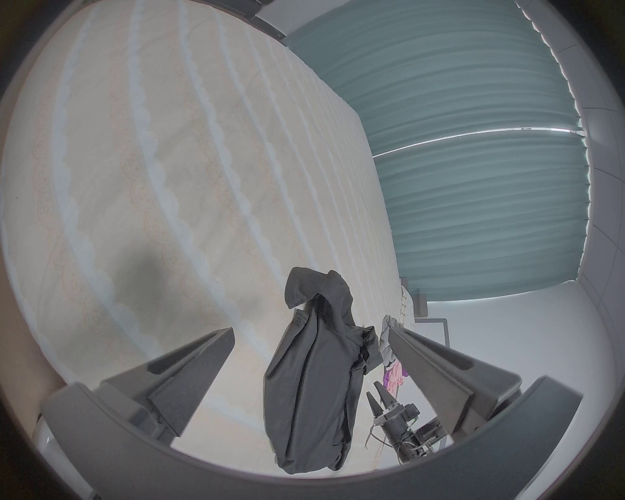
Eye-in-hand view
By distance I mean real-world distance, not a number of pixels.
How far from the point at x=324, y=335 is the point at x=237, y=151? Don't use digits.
twelve inches
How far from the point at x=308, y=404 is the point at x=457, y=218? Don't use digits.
sixty-nine inches
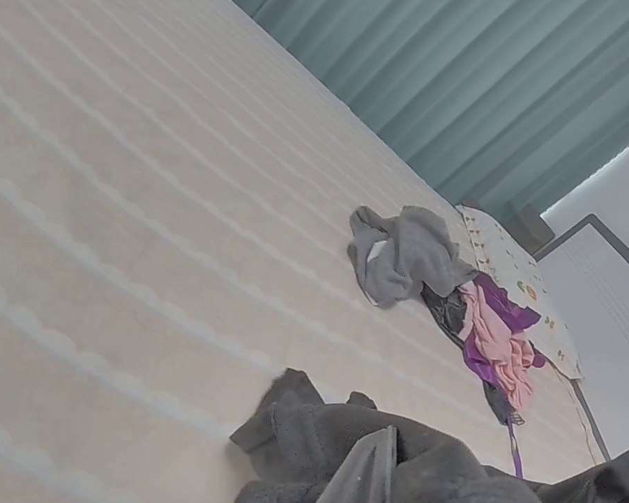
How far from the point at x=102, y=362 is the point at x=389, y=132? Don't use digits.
sixty-four inches
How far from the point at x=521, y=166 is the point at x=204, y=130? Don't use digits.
sixty-three inches
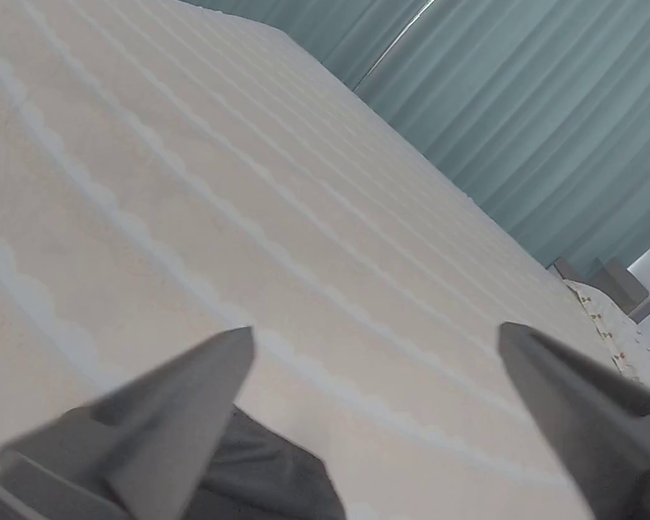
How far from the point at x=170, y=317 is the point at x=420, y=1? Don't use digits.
fifty-six inches
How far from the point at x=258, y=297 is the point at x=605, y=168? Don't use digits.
sixty-five inches
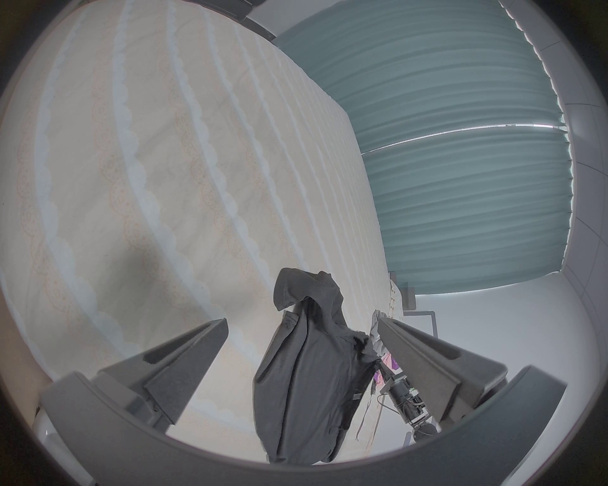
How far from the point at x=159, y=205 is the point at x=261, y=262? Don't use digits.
five inches
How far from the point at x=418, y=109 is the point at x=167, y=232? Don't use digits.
sixty-nine inches
